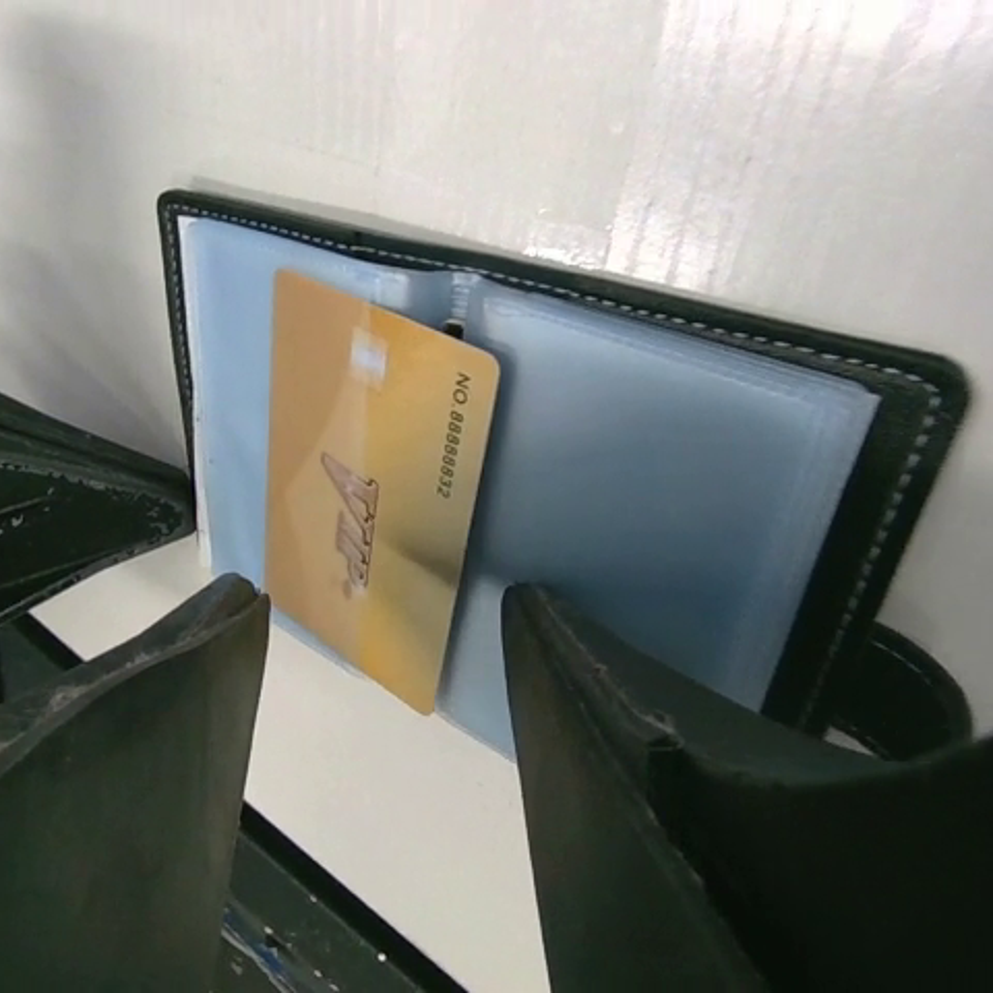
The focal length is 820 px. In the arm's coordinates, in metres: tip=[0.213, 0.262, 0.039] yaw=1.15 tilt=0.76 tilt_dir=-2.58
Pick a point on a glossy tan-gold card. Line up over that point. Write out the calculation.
Glossy tan-gold card: at (373, 507)
Spot straight below the gripper: (426, 561)
Gap right in the picture ≈ -0.013 m
Gap up in the picture ≈ 0.007 m
Picture right, in the arm's axes = (cos(yaw), sin(yaw)) = (cos(1.15), sin(1.15)) = (0.408, 0.913)
Picture up, in the arm's axes = (-sin(yaw), cos(yaw)) = (-0.913, 0.408)
Move = gap right × picture right + gap up × picture up = -0.013 × (0.408, 0.913) + 0.007 × (-0.913, 0.408) = (-0.012, -0.009) m
Goal = tip + move = (0.213, 0.262) + (-0.012, -0.009) = (0.201, 0.253) m
Distance to move = √((-0.012)² + (-0.009)²) = 0.015 m
Lined up before moving (within 0.02 m)? 0.015 < 0.02, so yes
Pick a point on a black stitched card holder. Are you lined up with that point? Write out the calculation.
Black stitched card holder: at (650, 487)
Spot straight below the gripper: (426, 561)
Gap right in the picture ≈ 0.040 m
Gap up in the picture ≈ 0.028 m
Picture right, in the arm's axes = (cos(yaw), sin(yaw)) = (cos(1.15), sin(1.15)) = (0.408, 0.913)
Picture up, in the arm's axes = (-sin(yaw), cos(yaw)) = (-0.913, 0.408)
Move = gap right × picture right + gap up × picture up = 0.040 × (0.408, 0.913) + 0.028 × (-0.913, 0.408) = (-0.009, 0.048) m
Goal = tip + move = (0.213, 0.262) + (-0.009, 0.048) = (0.204, 0.310) m
Distance to move = √((-0.009)² + 0.048²) = 0.049 m
Lined up (within 0.02 m)? 0.049 ≥ 0.02, so no
